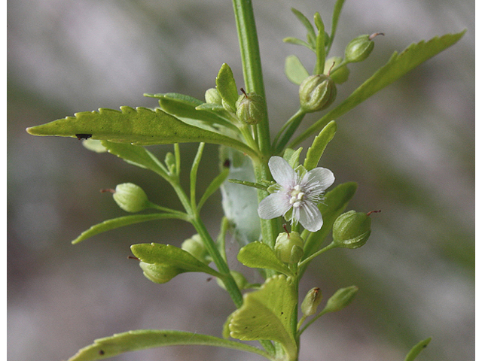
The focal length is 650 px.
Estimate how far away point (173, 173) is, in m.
0.060
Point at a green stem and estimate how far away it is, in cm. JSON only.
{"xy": [218, 262], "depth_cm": 5.7}
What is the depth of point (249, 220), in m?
0.061
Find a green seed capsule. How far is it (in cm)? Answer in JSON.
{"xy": [159, 272], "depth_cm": 5.3}
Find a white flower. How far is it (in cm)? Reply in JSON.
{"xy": [296, 194], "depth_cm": 4.8}
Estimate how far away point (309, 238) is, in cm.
5.6
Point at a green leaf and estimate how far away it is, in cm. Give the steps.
Pixel: (135, 127)
Endpoints: (26, 129), (252, 150)
Span in the image = sqrt((252 - 26)**2 + (150 - 129)**2) = 227 px
Actual span ~ 1.6 cm
Depth = focal length * actual span / span in the image = 650 * 1.6 / 227 = 4.6 cm
